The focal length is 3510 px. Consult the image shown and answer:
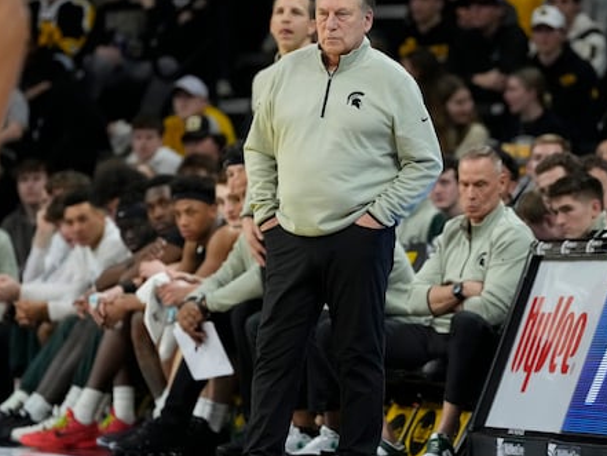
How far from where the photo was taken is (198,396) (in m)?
20.9

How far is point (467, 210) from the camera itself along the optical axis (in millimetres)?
18978

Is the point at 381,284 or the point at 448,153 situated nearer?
the point at 381,284

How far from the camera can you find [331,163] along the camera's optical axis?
15125mm

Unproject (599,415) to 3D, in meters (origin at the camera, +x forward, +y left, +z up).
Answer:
(16.47, -1.39, -0.88)

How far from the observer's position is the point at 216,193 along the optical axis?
70.5 ft

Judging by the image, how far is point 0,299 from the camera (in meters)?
25.6

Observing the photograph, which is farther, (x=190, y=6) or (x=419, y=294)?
(x=190, y=6)

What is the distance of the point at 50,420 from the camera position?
23.0m

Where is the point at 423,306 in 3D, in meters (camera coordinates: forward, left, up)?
(18.79, -0.64, -0.42)

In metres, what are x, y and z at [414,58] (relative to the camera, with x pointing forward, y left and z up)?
(28.08, -0.89, 1.35)

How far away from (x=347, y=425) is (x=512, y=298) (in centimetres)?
300

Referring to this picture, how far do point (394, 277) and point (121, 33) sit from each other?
1711cm

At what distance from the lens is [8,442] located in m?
23.3

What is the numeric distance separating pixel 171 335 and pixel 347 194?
6.28m

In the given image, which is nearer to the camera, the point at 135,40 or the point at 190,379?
the point at 190,379

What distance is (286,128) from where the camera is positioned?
15385 mm

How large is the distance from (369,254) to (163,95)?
62.7 feet

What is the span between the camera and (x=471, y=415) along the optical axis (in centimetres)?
1837

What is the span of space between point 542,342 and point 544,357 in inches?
4.7

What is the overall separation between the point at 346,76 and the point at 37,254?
38.0 ft

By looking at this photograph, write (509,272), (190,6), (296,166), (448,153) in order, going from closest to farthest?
(296,166) < (509,272) < (448,153) < (190,6)

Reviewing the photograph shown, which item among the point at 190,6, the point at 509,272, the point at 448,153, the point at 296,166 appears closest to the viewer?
the point at 296,166
